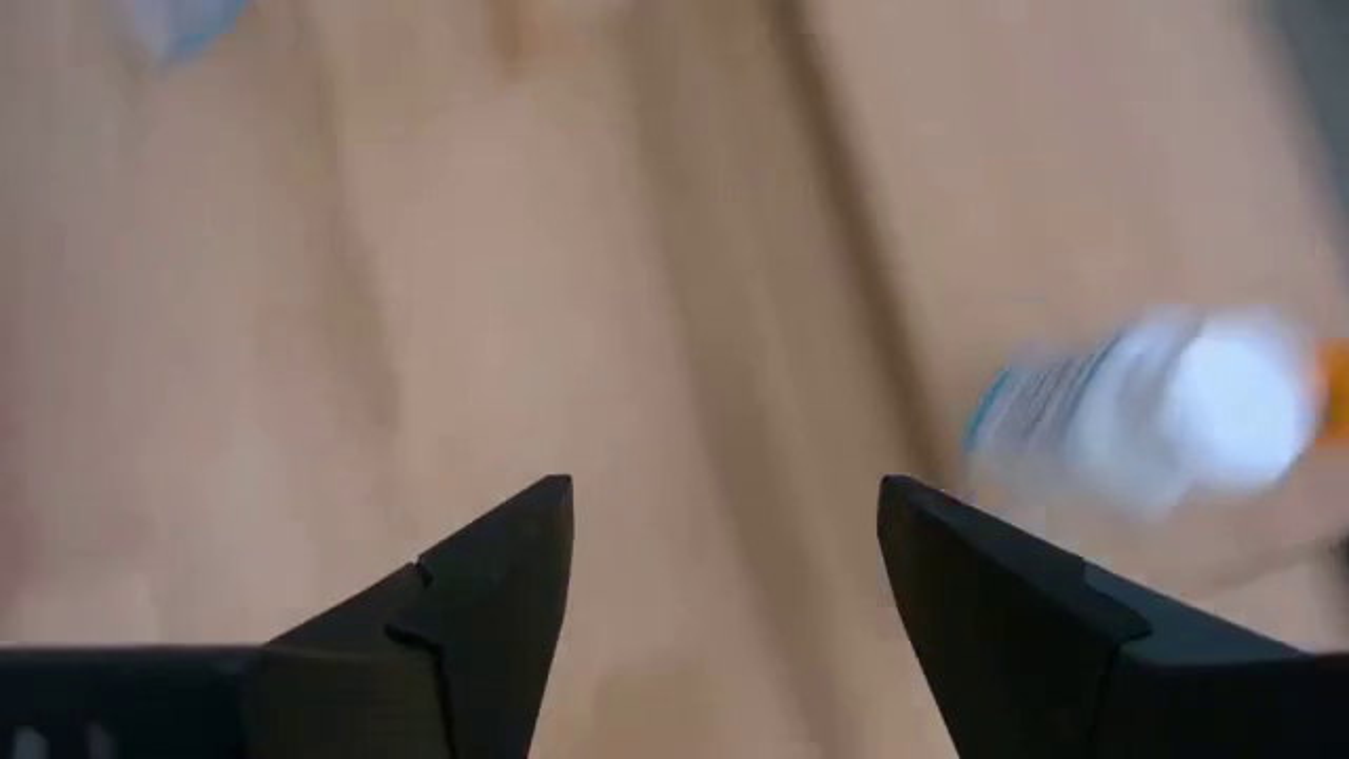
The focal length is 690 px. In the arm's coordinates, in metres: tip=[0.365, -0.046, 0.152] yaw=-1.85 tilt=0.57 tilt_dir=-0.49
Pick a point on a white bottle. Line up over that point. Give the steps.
White bottle: at (1141, 422)
Where the gripper would land: (642, 514)
Offset right in the image ≈ 0.119 m
Offset up in the image ≈ 0.022 m
Image right, in the arm's axes = (cos(yaw), sin(yaw)) = (cos(-1.85), sin(-1.85)) = (-0.276, -0.961)
Image up, in the arm's axes = (-sin(yaw), cos(yaw)) = (0.961, -0.276)
Move = offset right × image right + offset up × image up = 0.119 × (-0.276, -0.961) + 0.022 × (0.961, -0.276) = (-0.012, -0.120) m
Target = tip + move = (0.365, -0.046) + (-0.012, -0.120) = (0.353, -0.166) m
Distance to move = √((-0.012)² + (-0.120)²) = 0.121 m
Lined up to begin with (within 0.02 m)? 0.121 ≥ 0.02, so no
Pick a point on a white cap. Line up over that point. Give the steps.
White cap: at (1238, 412)
Where the gripper would land: (642, 514)
Offset right in the image ≈ 0.134 m
Offset up in the image ≈ 0.023 m
Image right, in the arm's axes = (cos(yaw), sin(yaw)) = (cos(-1.85), sin(-1.85)) = (-0.276, -0.961)
Image up, in the arm's axes = (-sin(yaw), cos(yaw)) = (0.961, -0.276)
Move = offset right × image right + offset up × image up = 0.134 × (-0.276, -0.961) + 0.023 × (0.961, -0.276) = (-0.015, -0.135) m
Target = tip + move = (0.365, -0.046) + (-0.015, -0.135) = (0.350, -0.181) m
Distance to move = √((-0.015)² + (-0.135)²) = 0.136 m
Lined up to begin with (within 0.02 m)? 0.136 ≥ 0.02, so no
